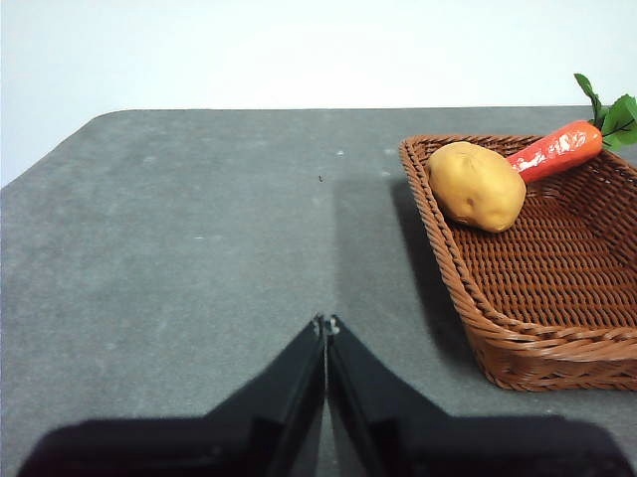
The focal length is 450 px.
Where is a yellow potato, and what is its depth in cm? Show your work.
Position in the image: (479, 189)
Opposite edges: (429, 171), (522, 202)
Size in pixels = √((522 - 429)² + (202 - 171)²) = 98 px
True size ≈ 7.9 cm
Distance = focal length · true size / size in pixels = 450 · 7.9 / 98 = 36.3 cm
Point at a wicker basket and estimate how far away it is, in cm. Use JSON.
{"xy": [542, 290], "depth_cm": 32.3}
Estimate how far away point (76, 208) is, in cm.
44.0
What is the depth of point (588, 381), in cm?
25.3
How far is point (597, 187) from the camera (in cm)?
39.8
